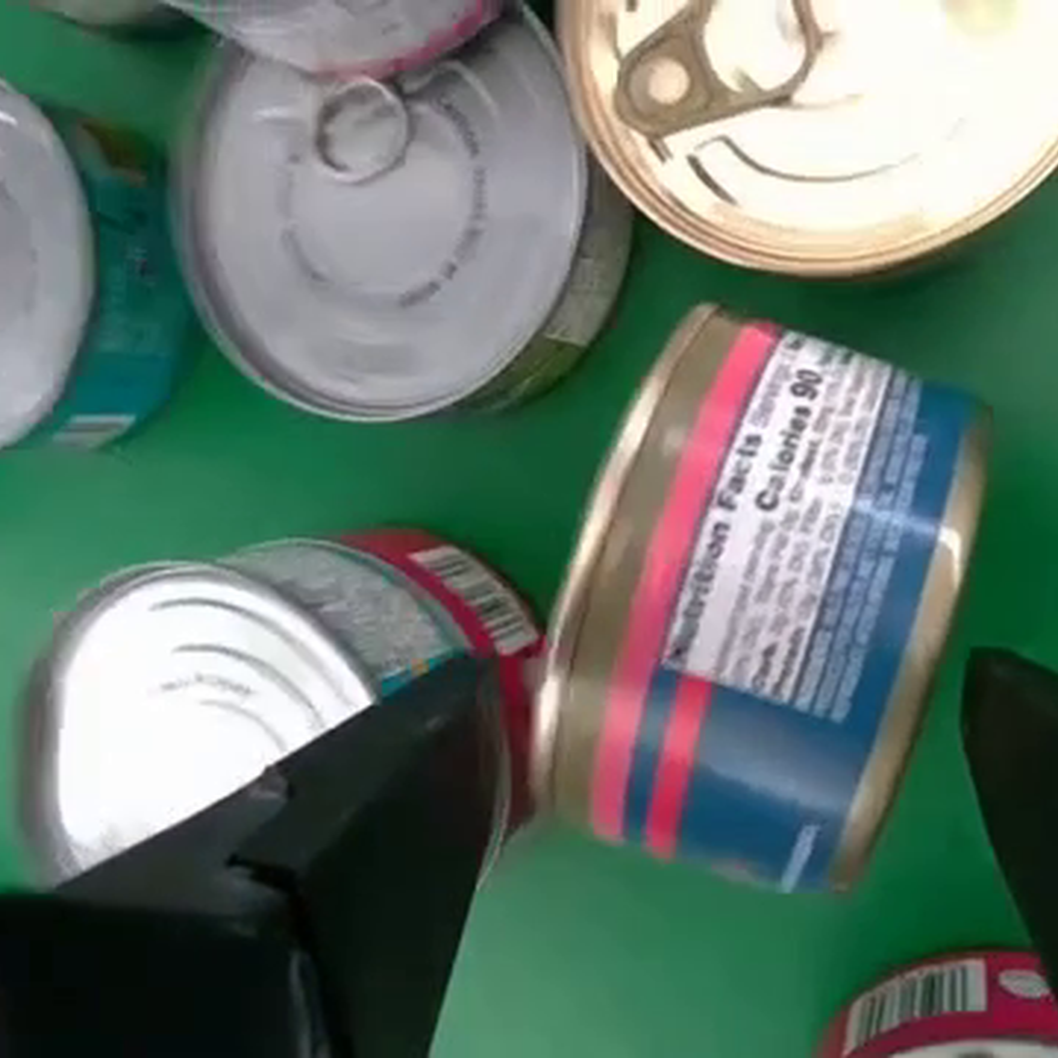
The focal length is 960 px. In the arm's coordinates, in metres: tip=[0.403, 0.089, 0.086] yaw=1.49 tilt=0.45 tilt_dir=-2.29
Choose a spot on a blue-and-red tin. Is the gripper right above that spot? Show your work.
Blue-and-red tin: at (759, 601)
Spot straight below the gripper: (752, 686)
Offset right in the picture ≈ 0.003 m
Offset up in the picture ≈ 0.011 m
Picture right, in the arm's axes = (cos(yaw), sin(yaw)) = (cos(1.49), sin(1.49)) = (0.081, 0.997)
Picture up, in the arm's axes = (-sin(yaw), cos(yaw)) = (-0.997, 0.081)
Move = offset right × picture right + offset up × picture up = 0.003 × (0.081, 0.997) + 0.011 × (-0.997, 0.081) = (-0.011, 0.004) m
Goal = tip + move = (0.403, 0.089) + (-0.011, 0.004) = (0.392, 0.093) m
Length of the move = √((-0.011)² + 0.004²) = 0.012 m
Lined up (within 0.02 m)? 0.012 < 0.02, so yes
